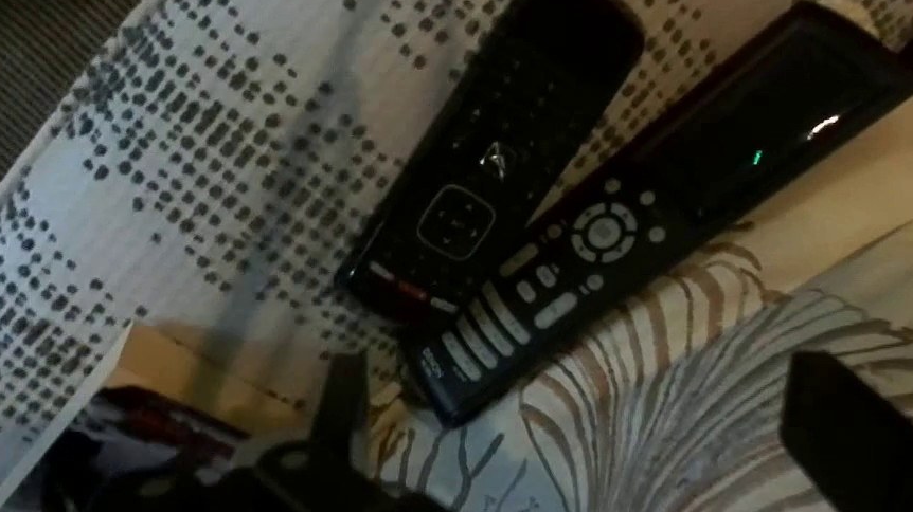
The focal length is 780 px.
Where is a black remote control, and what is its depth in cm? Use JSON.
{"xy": [554, 59], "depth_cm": 29.4}
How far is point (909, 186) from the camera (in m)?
0.310
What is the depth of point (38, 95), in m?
0.453
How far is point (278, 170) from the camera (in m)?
0.308
